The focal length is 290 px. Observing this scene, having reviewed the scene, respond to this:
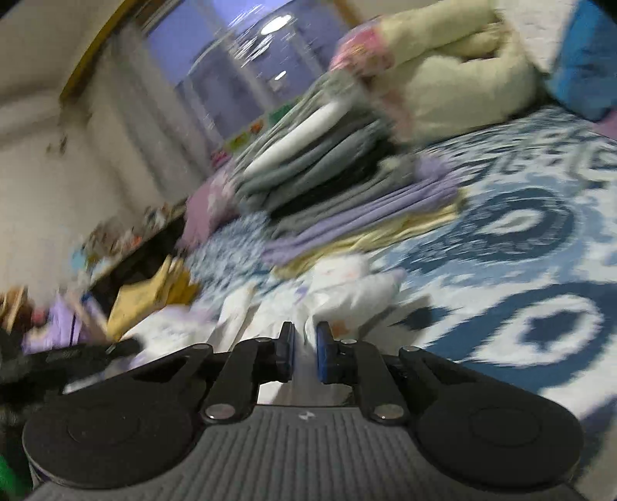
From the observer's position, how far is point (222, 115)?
5.268 feet

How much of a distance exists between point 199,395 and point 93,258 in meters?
1.978

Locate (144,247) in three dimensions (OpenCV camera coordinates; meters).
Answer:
(-1.055, -0.091, 1.685)

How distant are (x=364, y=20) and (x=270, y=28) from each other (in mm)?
557

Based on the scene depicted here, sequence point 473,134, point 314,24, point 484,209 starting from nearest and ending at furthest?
point 484,209 → point 473,134 → point 314,24

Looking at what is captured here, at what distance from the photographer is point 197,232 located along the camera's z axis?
1.386 metres

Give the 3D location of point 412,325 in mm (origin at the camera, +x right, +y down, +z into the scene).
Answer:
(84, 50, 212)

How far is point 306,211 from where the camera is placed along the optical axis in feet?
1.275

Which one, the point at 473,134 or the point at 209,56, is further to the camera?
the point at 209,56

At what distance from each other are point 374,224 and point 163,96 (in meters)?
1.915

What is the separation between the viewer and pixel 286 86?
4.795 feet

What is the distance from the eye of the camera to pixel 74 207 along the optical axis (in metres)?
1.576

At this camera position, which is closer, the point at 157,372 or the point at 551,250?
the point at 157,372

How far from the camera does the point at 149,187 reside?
1.931 metres

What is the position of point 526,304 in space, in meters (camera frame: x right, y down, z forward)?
(0.156, 0.030, 0.157)

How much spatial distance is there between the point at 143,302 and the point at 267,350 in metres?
0.478

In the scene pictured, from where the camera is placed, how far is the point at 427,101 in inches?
22.34

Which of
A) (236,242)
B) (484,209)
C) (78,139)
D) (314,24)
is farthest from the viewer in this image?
(78,139)

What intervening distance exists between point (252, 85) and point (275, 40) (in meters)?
0.323

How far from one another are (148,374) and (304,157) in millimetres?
327

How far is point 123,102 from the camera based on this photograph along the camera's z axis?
1.545 meters

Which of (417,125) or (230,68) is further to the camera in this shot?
(230,68)

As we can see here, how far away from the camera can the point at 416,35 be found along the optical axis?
1.454 ft
